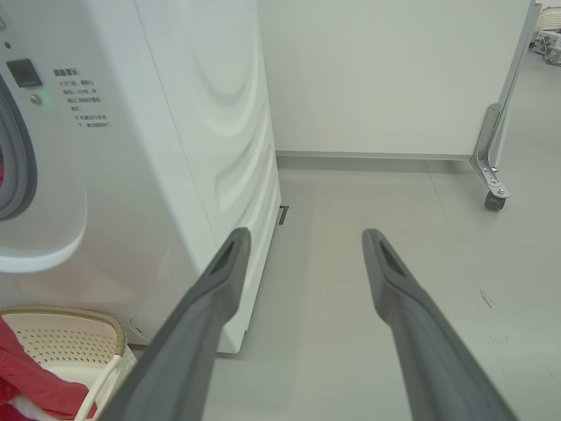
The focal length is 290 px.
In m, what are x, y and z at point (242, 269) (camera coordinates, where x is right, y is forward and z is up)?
(-0.013, 0.097, -0.020)

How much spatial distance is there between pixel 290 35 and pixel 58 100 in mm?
676

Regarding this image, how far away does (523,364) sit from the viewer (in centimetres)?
45.1

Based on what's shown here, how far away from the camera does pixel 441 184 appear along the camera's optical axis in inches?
35.65

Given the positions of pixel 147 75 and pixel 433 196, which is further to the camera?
pixel 433 196

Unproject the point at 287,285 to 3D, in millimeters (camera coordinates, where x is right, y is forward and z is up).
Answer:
(14, 651, -172)

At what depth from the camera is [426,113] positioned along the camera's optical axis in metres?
0.82

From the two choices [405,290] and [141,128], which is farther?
[141,128]

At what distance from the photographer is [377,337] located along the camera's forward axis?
0.53m

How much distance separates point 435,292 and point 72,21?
691 mm

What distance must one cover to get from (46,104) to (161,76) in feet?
0.35

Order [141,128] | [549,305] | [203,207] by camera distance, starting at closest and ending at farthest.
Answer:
[141,128] < [203,207] < [549,305]

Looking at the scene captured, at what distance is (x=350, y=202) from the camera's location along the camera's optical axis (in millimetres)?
879

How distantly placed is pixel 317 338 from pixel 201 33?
1.716 ft

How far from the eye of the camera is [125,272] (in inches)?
14.88

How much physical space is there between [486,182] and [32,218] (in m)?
1.01

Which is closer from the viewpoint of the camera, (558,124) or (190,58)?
(190,58)

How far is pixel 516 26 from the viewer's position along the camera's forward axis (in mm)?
667

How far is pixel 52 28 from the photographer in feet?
0.69

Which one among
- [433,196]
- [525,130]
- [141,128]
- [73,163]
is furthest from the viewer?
[525,130]

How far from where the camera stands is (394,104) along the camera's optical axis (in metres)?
0.83

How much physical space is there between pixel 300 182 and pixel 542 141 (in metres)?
0.99

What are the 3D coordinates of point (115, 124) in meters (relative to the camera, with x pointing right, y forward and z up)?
(-0.138, 0.248, 0.072)
